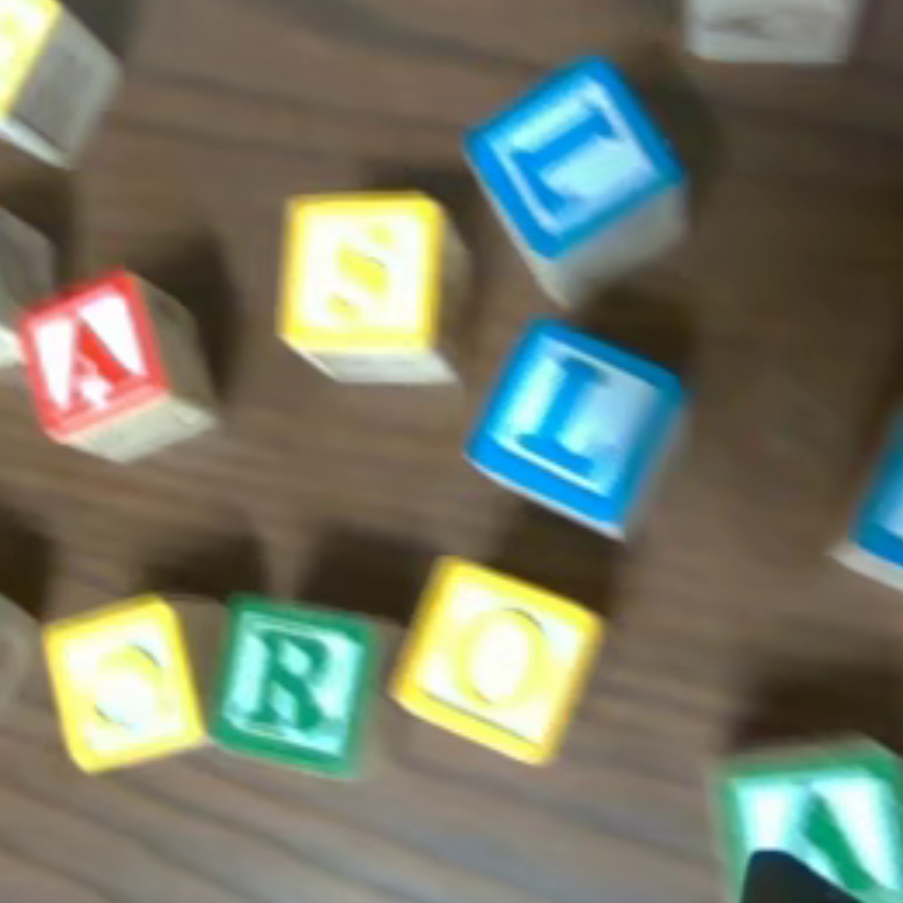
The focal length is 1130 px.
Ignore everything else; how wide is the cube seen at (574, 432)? Looks like 34 mm.
